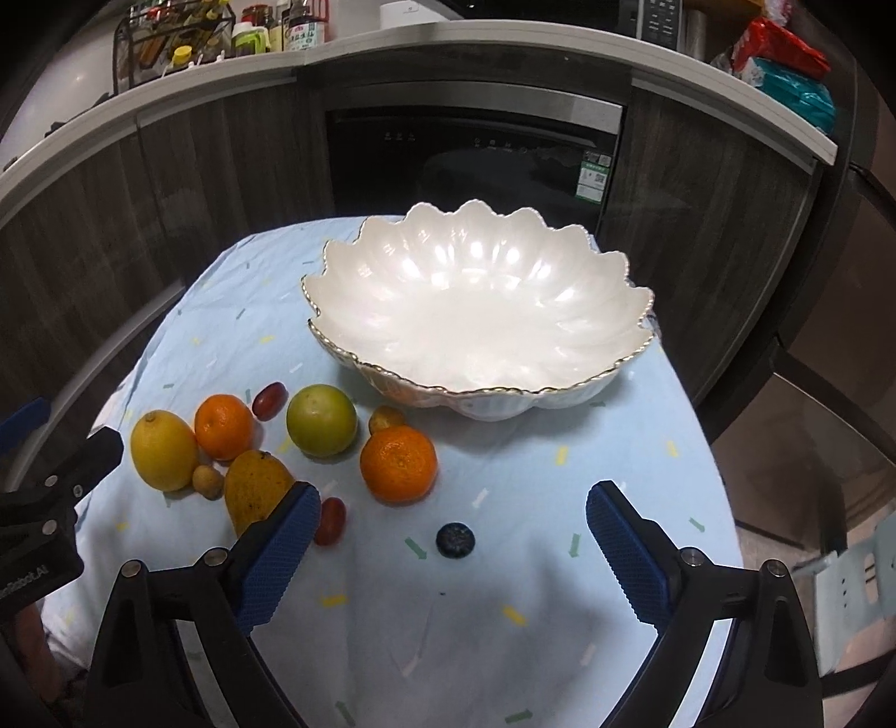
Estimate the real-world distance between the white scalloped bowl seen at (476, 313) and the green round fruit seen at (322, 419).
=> 0.178 meters
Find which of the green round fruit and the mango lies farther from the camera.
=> The green round fruit
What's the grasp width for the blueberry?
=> 0.022 meters
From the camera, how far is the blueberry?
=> 0.175 meters
